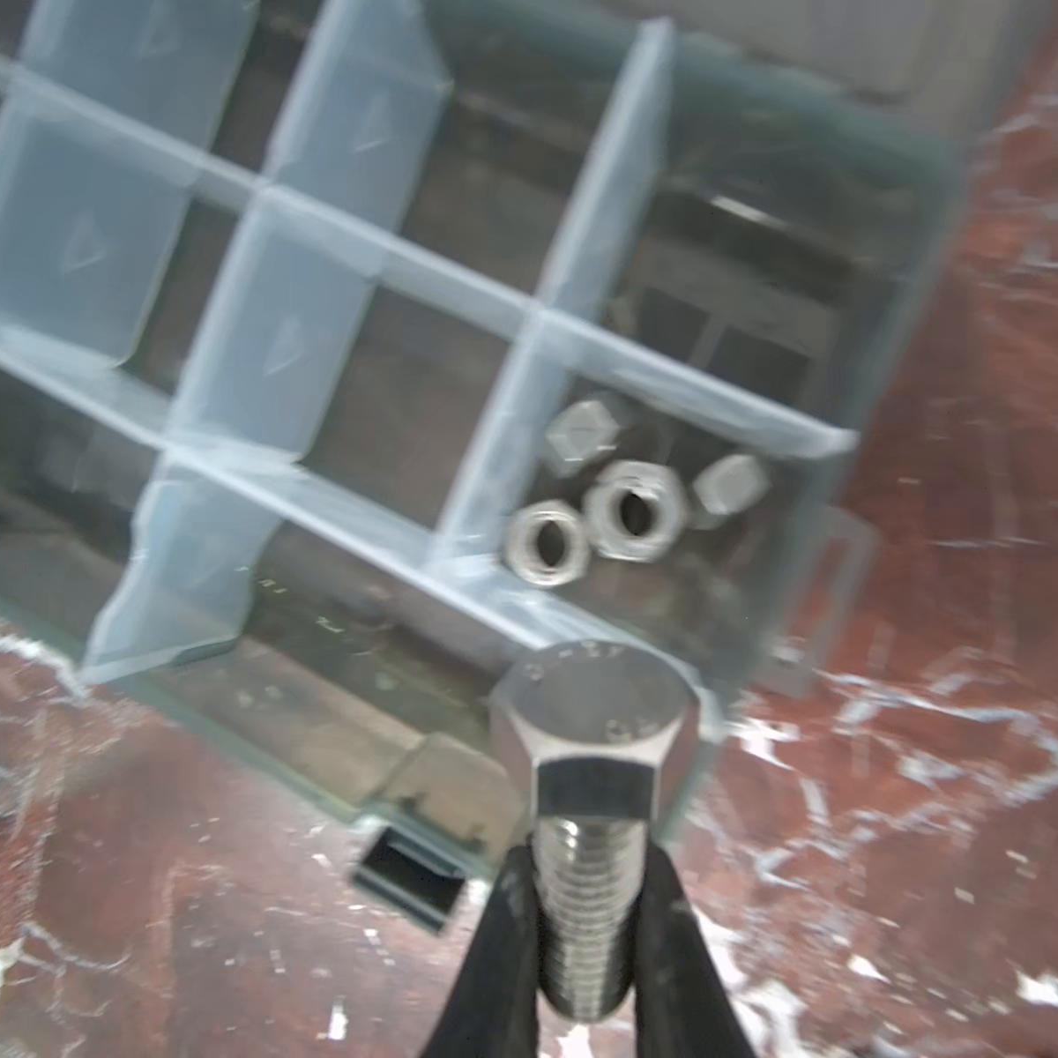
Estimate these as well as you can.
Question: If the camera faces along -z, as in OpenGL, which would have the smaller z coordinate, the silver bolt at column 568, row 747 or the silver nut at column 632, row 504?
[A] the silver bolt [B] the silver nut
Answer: [B]

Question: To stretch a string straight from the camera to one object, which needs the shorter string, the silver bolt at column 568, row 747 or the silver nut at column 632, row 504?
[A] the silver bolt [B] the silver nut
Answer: [A]

